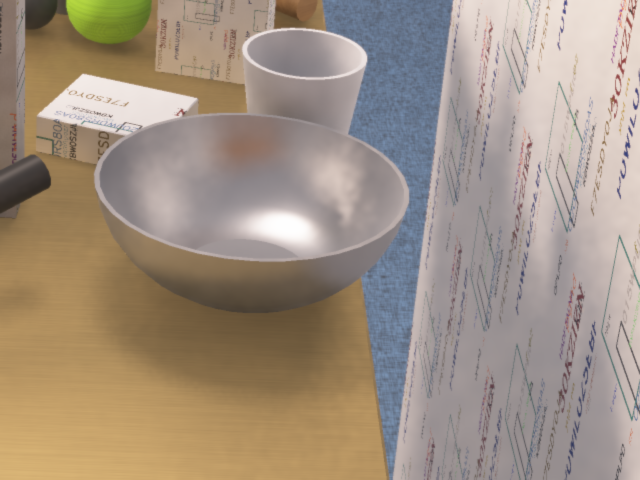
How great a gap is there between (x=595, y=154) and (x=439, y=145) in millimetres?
648

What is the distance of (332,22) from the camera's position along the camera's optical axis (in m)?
3.385

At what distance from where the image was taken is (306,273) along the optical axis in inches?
39.78

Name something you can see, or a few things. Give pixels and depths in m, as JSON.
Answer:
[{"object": "box", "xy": [103, 116], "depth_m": 1.218}]

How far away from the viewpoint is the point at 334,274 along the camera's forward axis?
1.022 metres

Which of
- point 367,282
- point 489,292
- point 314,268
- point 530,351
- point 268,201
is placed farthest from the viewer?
point 367,282

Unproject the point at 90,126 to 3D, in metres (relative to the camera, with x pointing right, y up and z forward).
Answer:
(-0.150, 0.074, 1.204)

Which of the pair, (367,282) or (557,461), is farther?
(367,282)

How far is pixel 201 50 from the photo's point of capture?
52.62 inches

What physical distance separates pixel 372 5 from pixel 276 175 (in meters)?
2.353

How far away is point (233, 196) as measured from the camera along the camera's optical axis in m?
1.154

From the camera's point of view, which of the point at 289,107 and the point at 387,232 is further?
the point at 289,107

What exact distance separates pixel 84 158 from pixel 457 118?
0.542 meters

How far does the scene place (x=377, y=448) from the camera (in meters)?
0.965

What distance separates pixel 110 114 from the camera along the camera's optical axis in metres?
1.222

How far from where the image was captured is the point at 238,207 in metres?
1.153

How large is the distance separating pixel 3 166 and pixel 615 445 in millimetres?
404

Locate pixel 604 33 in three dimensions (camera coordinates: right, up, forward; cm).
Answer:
(17.4, 12.6, 112.5)
